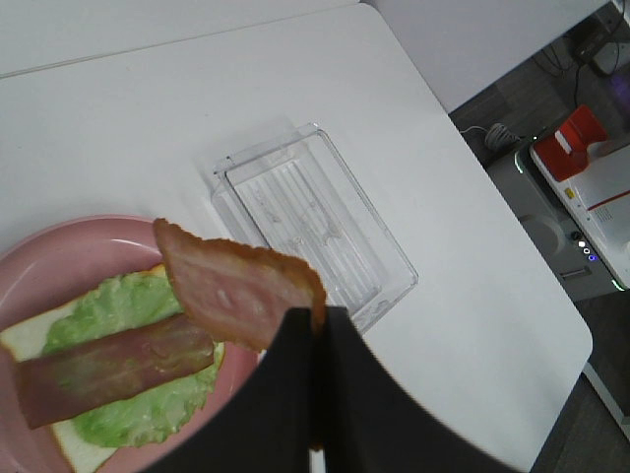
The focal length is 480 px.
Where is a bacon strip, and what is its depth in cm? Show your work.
Location: (64, 383)
Opposite edges: (105, 337), (124, 398)
Span in pixels = √((124 − 105)² + (398 − 337)²) = 64 px
Actual span ≈ 4.3 cm
Depth = focal length × actual span ÷ span in pixels = 480 × 4.3 ÷ 64 = 32.2 cm
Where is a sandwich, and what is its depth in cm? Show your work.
Location: (125, 359)
Opposite edges: (119, 275), (206, 397)
Span in pixels = √((206 − 119)² + (397 − 275)²) = 150 px
Actual span ≈ 11.2 cm
Depth = focal length × actual span ÷ span in pixels = 480 × 11.2 ÷ 150 = 35.8 cm
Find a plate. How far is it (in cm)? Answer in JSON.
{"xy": [62, 261], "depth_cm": 36.5}
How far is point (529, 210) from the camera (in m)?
1.806
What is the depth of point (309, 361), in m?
0.092
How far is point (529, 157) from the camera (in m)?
1.784
